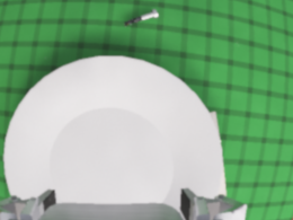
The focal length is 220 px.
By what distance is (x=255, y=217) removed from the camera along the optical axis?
10.33 inches

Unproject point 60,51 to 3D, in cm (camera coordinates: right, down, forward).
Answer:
(-10.0, -7.0, 24.2)

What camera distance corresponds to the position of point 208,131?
23.4 centimetres

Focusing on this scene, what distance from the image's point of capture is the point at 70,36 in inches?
9.54

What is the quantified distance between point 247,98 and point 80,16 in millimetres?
225

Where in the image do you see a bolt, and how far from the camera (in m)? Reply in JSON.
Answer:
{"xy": [142, 17], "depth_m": 0.238}

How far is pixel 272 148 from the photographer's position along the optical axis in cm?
26.1

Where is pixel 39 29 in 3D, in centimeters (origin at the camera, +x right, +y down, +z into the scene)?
(-13.0, -10.0, 24.0)

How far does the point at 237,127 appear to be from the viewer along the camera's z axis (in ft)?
0.842

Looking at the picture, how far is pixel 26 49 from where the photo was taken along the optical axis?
0.785ft

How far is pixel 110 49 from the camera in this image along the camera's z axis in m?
0.246

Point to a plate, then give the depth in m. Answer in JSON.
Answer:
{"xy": [113, 137], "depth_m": 0.243}

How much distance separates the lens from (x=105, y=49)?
0.805 feet
